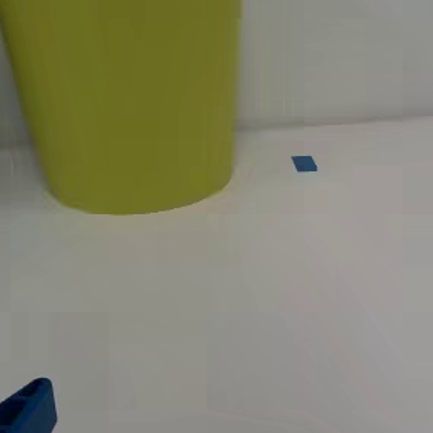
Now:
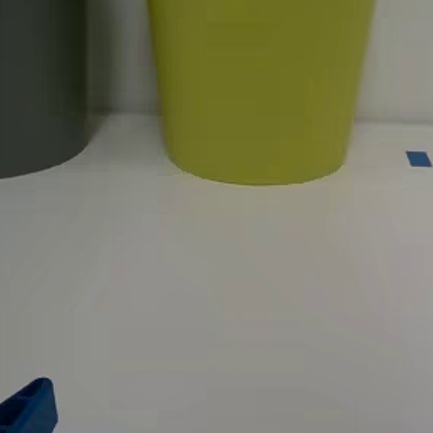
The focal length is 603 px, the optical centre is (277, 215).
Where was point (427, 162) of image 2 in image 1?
[313, 166]
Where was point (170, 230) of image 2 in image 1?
[60, 274]
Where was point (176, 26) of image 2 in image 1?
[38, 61]
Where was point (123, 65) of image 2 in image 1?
out of view
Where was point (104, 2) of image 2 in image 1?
out of view
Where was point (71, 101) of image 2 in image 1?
out of view
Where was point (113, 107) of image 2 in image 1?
out of view
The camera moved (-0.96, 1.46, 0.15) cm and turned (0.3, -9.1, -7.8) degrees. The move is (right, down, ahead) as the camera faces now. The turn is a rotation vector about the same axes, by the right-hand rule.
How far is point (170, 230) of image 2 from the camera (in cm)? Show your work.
Same point in image 1: (60, 274)
Lens distortion: small
Without the rotation = (60, 274) rotated by (-0.3, 9.1, 7.8) degrees = (157, 252)
Shift in y = 252 - 230 = 22 px
Pixels from centre = 252 - 215 = 37 px
Depth = (focal length * move down - pixels from centre * move ahead) / shift = (603 * 1.46 - 37 * 0.15) / 22 = (880.38 - 5.55) / 22 = 874.83 / 22 = 39.8 cm
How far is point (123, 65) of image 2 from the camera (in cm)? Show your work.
Same point in image 1: out of view, so can't triangulate
Depth ≈ 60.1 cm
